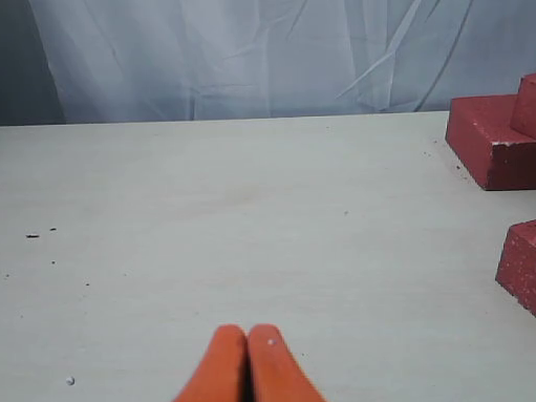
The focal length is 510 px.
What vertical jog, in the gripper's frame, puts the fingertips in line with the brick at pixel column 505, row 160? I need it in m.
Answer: 0.036 metres down
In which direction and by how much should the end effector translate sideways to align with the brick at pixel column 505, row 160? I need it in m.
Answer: 0.238 metres to the right
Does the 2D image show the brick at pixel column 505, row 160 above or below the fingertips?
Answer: above
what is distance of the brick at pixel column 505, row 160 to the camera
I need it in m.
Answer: 0.472 metres
